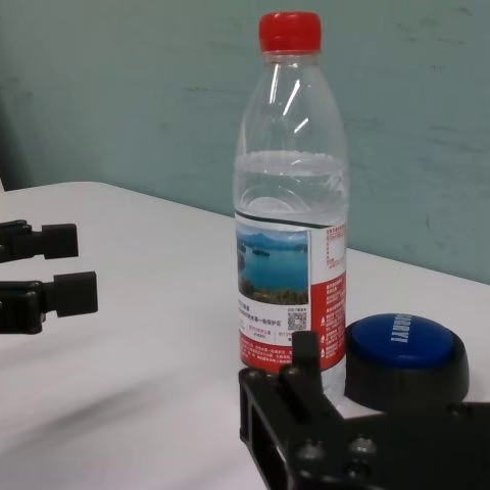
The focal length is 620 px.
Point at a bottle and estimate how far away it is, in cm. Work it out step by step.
Location: (291, 178)
Opposite edges: (234, 205), (347, 205)
Apparent size = 347 − 234 = 113 px
Real size ≈ 6.1 cm
Depth = focal length × real size / apparent size = 620 × 6.1 / 113 = 33.5 cm
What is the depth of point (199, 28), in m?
0.762
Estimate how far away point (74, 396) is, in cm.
39.0
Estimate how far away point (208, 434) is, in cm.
35.2
